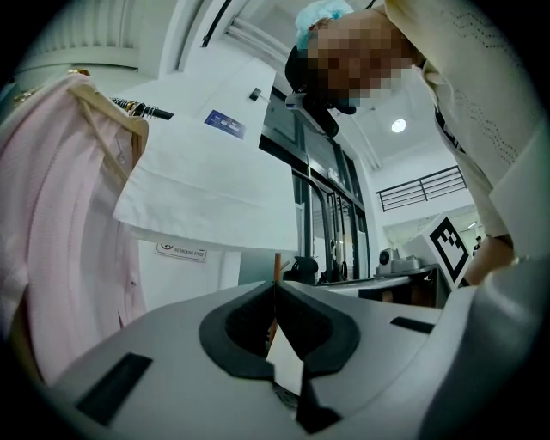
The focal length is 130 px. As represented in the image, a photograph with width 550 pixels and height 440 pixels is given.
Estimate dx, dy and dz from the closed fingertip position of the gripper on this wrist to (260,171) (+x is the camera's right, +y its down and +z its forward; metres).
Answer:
(-0.047, -0.194, 0.271)

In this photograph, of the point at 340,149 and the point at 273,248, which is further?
the point at 340,149

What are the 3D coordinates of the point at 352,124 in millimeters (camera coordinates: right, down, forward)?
(2313, -2754, 2991)

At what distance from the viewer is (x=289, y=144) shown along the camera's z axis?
66.53 inches

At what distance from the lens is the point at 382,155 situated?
4245mm

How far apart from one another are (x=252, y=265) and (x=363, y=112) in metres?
5.196

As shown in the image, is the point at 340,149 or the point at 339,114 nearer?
the point at 339,114

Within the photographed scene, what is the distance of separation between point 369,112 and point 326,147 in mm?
2222

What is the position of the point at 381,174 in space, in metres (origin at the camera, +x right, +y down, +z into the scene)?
(4.413, -1.775, 4.339)

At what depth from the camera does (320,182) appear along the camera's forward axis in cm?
214.9

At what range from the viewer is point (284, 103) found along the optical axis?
2.430 meters

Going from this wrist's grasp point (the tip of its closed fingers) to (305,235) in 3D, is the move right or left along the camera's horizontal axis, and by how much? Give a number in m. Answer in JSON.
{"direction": "right", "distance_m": 0.387}

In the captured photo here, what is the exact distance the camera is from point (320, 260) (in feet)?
5.573

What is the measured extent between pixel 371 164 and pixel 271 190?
606.9cm

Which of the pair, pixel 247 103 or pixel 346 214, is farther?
pixel 346 214

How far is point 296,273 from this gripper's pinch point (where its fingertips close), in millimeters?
1130

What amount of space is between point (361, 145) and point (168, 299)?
5558 millimetres

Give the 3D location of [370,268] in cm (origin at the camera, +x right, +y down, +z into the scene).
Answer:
(261.2, 136.7, 291.3)

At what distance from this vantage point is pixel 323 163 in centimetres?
274.0

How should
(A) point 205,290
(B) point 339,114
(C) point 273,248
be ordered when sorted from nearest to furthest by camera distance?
(C) point 273,248 → (A) point 205,290 → (B) point 339,114

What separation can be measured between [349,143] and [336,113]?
41.53 inches

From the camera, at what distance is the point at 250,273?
1099mm

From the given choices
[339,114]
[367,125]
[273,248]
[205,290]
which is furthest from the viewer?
[367,125]

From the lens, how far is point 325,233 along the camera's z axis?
1.772ft

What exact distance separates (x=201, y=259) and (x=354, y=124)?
468.4 cm

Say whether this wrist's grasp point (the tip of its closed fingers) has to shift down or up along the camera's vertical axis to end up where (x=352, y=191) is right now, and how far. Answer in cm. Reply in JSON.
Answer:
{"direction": "up", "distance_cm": 78.2}

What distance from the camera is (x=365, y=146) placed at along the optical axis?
3653 mm
